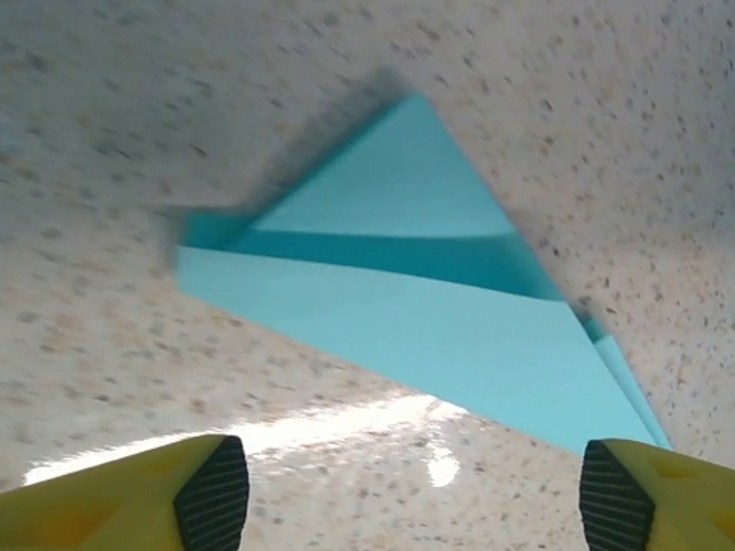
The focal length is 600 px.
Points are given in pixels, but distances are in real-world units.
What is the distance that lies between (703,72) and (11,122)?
0.672ft

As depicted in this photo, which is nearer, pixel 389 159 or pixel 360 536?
pixel 389 159

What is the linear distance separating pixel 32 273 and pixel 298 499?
94 mm

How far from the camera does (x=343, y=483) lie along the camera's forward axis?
181 millimetres

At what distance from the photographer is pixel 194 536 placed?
7.8 cm

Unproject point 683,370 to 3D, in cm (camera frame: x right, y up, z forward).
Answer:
(11.8, -3.5, 21.5)

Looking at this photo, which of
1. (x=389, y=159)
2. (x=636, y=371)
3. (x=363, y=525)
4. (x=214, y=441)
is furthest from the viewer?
(x=636, y=371)

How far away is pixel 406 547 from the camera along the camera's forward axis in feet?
0.632

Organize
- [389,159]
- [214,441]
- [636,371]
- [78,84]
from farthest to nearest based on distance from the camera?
[636,371]
[389,159]
[78,84]
[214,441]

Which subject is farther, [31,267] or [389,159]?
[389,159]

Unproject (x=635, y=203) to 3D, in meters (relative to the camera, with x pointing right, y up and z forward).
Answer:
(0.090, 0.024, 0.193)

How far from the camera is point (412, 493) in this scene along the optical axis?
0.189 m

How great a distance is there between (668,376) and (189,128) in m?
0.183

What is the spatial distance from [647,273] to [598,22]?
0.086 m

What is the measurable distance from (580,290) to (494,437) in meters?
0.056

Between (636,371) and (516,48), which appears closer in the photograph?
(516,48)

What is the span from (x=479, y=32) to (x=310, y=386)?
11.2 cm

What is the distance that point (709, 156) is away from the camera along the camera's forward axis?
0.652 ft

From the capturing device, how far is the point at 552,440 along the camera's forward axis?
0.660 feet

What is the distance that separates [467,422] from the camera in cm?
19.0

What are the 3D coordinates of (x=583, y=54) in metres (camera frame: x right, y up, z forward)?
(0.067, 0.068, 0.176)

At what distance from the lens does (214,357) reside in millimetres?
162

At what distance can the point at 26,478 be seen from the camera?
0.154 metres
